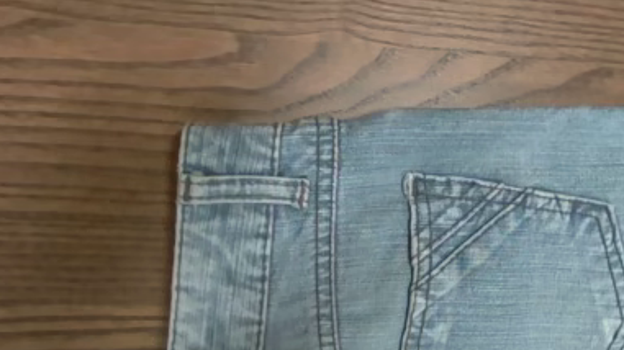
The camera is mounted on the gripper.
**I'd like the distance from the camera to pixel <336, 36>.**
About 25.0 centimeters

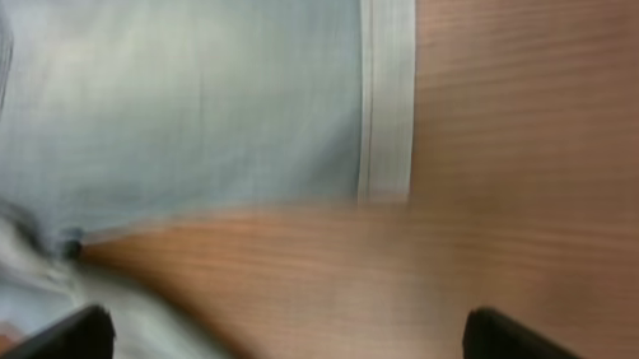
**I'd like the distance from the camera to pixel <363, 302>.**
About 31.4 centimeters

